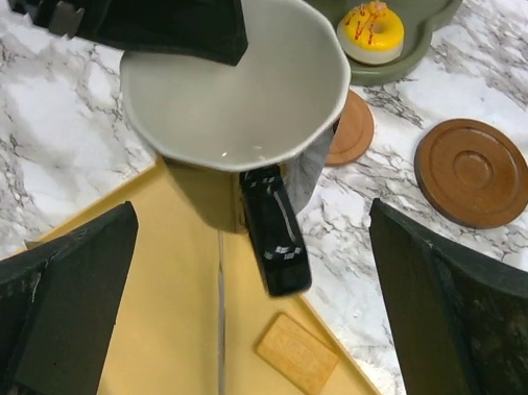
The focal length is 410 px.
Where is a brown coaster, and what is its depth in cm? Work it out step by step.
Location: (473, 176)
Opposite edges: (430, 131), (516, 217)
Apparent size = √((516 - 430)² + (217 - 131)²) = 122 px
Actual size ≈ 10.8 cm
Depth = focal length · actual size / apparent size = 410 · 10.8 / 122 = 36.3 cm
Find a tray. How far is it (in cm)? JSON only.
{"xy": [163, 350], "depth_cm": 30.5}
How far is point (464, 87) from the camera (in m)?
0.434
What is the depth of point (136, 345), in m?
0.305
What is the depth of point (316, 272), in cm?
34.2
